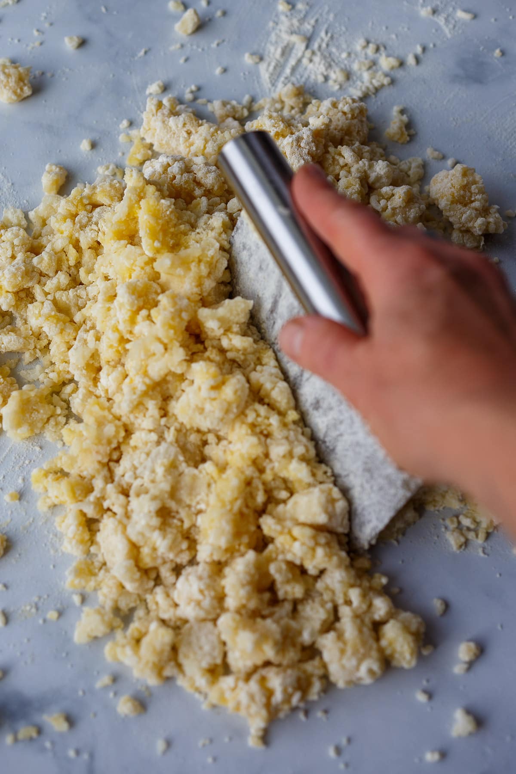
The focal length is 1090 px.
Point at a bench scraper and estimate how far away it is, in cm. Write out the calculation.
Pixel: (292, 293)
Opposite edges: (240, 138), (379, 531)
Size in the image = sqrt((379 - 240)**2 + (531 - 138)**2) = 417 px
Real size ~ 15.5 cm
Distance from the camera = focal length * real size / size in the image = 1090 * 15.5 / 417 = 40.5 cm
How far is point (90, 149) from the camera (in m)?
0.53
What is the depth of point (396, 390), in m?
0.34
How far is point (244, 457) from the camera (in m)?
0.41
